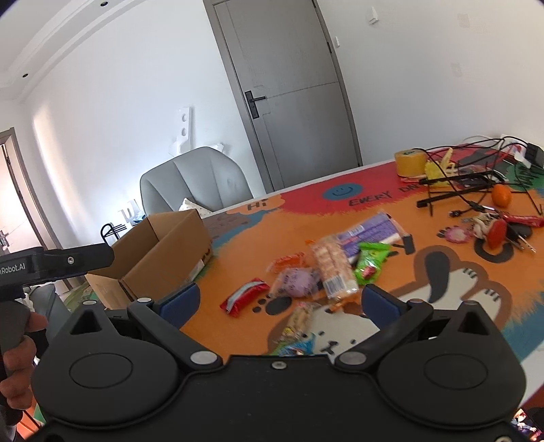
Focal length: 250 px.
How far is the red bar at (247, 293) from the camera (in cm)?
35.2
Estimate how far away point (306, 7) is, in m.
1.51
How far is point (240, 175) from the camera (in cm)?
109.6
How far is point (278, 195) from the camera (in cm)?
67.7
